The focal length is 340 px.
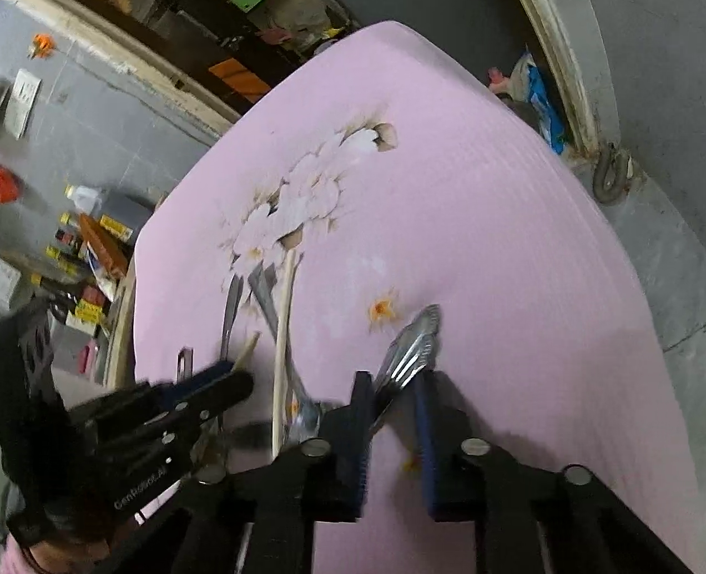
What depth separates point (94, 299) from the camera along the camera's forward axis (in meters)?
0.73

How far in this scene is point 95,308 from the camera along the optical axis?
72.2 cm

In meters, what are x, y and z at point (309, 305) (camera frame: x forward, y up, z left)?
(0.159, -0.008, 0.020)

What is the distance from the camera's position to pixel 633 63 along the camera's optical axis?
434 mm

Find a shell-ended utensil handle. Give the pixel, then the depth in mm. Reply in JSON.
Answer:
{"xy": [414, 343], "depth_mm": 109}

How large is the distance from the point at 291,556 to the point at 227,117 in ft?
2.51

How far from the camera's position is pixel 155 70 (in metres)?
0.50

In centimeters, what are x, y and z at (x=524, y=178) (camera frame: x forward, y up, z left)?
(10.6, 3.9, -6.0)

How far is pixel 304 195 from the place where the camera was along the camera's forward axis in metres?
0.21

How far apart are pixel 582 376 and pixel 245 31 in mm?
1538

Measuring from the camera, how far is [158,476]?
0.10 metres

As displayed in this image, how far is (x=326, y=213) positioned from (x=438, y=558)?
16.6 centimetres

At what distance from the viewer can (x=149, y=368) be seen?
1.060 feet

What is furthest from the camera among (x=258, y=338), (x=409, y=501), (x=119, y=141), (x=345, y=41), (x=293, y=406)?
(x=119, y=141)

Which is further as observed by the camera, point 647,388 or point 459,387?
point 459,387

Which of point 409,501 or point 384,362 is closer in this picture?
point 409,501

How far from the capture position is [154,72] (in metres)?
0.50

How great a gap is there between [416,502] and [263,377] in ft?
0.33
